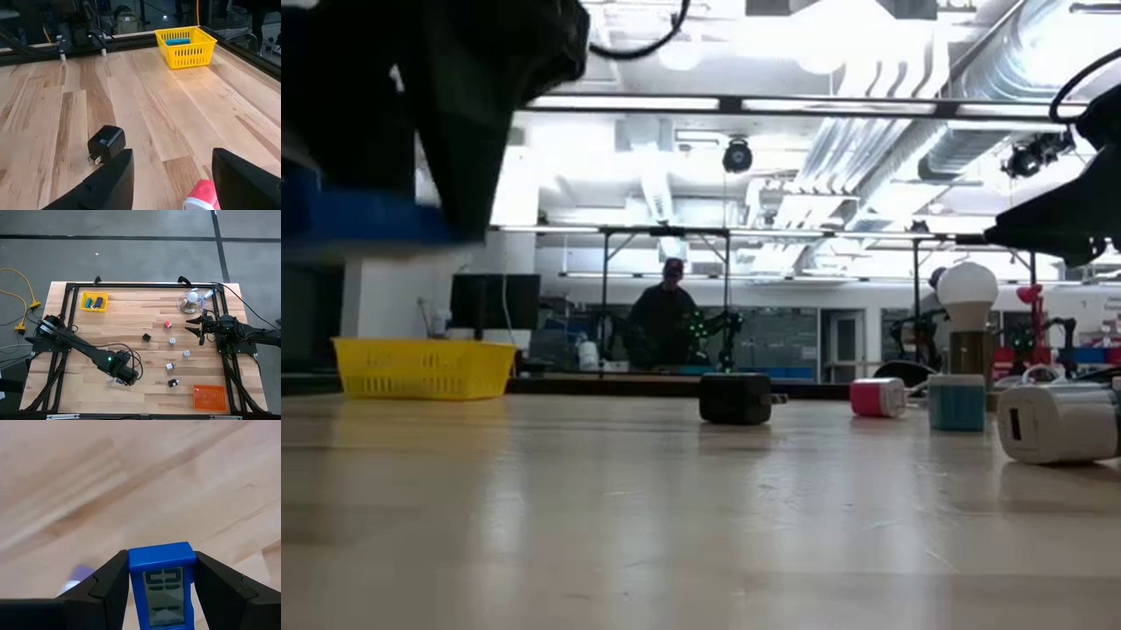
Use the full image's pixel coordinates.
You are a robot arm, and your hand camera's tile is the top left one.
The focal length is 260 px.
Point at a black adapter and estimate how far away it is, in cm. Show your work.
Pixel: (105, 142)
Edge pixels: (91, 159), (122, 128)
Size in pixels = sqrt((122 - 91)^2 + (159 - 128)^2) = 44 px
Actual size: about 5.4 cm
Depth = focal length * actual size / size in pixels = 260 * 5.4 / 44 = 31.9 cm
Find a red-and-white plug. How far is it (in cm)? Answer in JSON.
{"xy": [200, 204], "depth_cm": 22.1}
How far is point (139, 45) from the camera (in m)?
0.77
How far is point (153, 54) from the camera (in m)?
0.72
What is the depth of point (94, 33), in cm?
70.7
